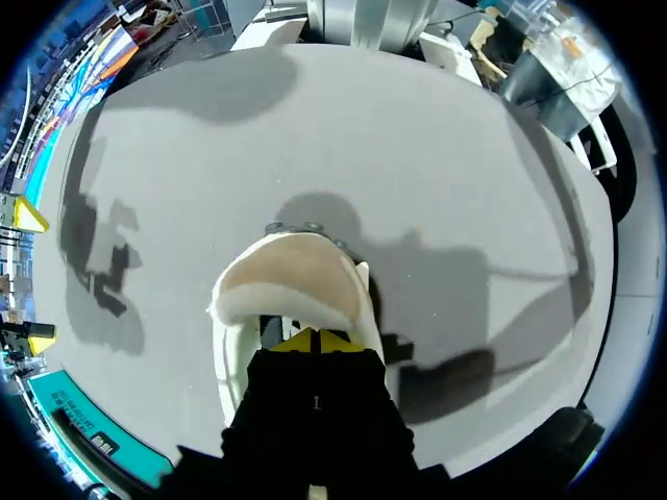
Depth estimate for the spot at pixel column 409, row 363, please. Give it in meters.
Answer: 0.169 m
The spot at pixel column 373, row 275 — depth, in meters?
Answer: 0.174 m
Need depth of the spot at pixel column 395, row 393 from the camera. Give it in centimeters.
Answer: 16.6 cm
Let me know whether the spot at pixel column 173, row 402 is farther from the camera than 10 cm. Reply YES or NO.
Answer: YES
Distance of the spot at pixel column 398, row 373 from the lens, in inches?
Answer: 6.6 in
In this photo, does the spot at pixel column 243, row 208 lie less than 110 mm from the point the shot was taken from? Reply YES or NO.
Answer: NO
